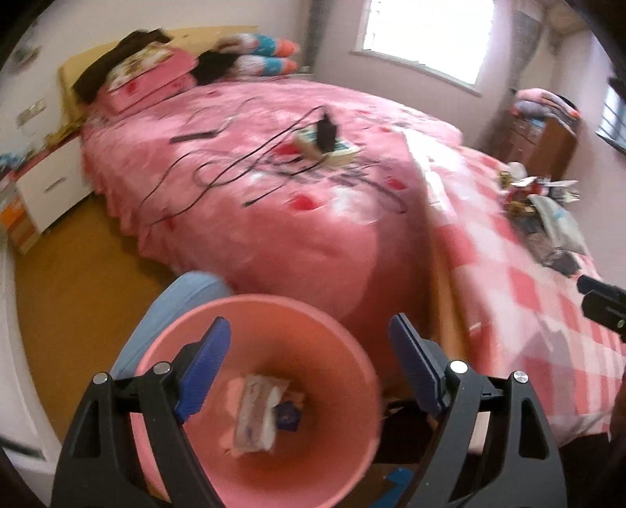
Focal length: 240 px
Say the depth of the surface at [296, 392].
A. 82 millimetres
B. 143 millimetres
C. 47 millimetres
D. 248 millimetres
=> D
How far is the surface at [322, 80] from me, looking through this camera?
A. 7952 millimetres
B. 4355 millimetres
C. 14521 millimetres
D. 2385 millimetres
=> D
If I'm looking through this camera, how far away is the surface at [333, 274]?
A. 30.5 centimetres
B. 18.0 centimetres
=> A
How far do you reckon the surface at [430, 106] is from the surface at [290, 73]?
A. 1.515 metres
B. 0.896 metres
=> A
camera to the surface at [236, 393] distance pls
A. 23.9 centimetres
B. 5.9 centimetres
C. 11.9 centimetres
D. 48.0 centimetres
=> A
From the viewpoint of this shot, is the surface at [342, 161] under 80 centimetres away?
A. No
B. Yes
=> B
